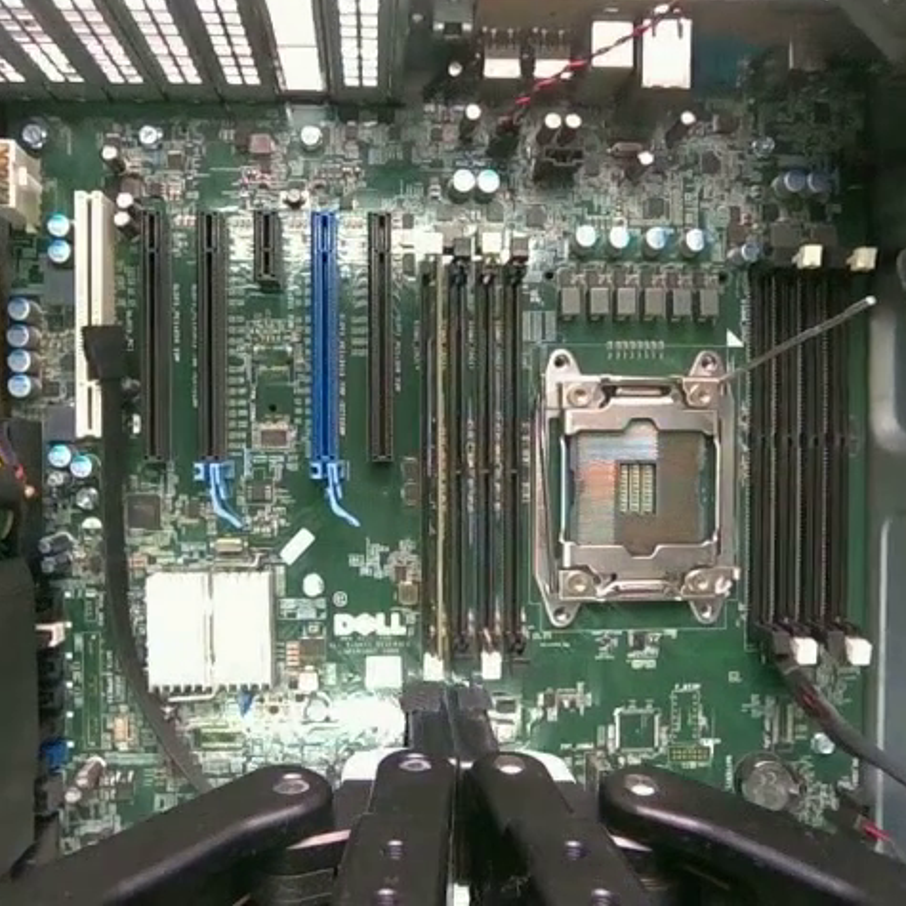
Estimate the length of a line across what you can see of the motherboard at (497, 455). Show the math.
Actual size ≈ 30.6 cm
Edge pixels: (47, 472), (861, 442)
Apparent size = sqrt((861 - 47)^2 + (472 - 442)^2) = 815 px
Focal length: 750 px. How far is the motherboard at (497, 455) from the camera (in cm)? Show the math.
Distance = focal length * actual size / apparent size = 750 * 30.6 / 815 = 28.2 cm
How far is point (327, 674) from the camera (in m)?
0.28
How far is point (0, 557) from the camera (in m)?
0.25
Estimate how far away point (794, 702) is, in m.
0.29
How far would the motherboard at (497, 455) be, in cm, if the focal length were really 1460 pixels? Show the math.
Distance = focal length * actual size / apparent size = 1460 * 30.6 / 815 = 54.8 cm
